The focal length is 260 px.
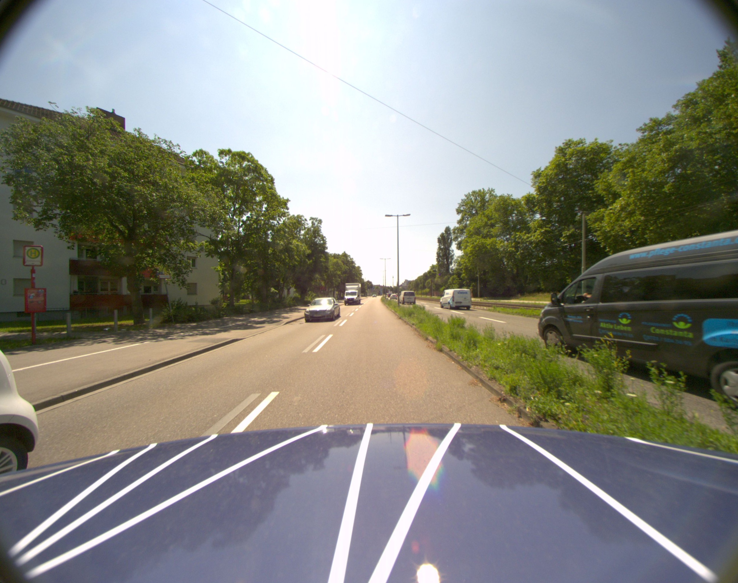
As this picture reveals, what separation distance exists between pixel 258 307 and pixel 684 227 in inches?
1423

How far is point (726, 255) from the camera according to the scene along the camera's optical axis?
3.43 meters

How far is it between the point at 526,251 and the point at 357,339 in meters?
40.9

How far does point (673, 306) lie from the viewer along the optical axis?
158 inches

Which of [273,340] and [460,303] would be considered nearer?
[273,340]

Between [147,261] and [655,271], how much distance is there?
71.5 ft

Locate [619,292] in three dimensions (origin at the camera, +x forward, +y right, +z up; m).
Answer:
(4.78, 4.60, 0.04)

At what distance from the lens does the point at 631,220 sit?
26.5m

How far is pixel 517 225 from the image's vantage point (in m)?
45.1

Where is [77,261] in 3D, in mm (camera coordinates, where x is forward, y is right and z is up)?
(19723, -22289, 2476)

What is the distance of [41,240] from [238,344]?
71.1 feet

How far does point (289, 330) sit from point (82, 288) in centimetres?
2078

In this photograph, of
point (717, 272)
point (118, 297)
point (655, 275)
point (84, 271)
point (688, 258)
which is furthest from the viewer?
point (118, 297)

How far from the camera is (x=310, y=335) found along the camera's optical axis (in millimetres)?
10964

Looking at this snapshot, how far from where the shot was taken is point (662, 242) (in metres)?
22.3

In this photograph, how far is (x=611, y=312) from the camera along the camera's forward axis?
16.4 ft

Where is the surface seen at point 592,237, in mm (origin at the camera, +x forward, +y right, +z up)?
(37896, 32465, 8302)

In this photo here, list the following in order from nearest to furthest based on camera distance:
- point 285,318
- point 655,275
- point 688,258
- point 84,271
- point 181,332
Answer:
point 688,258
point 655,275
point 181,332
point 285,318
point 84,271

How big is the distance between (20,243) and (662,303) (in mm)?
32345

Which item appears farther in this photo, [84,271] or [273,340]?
[84,271]

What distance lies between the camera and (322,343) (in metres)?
9.06

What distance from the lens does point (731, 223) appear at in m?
20.0

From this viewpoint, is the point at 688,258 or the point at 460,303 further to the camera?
the point at 460,303
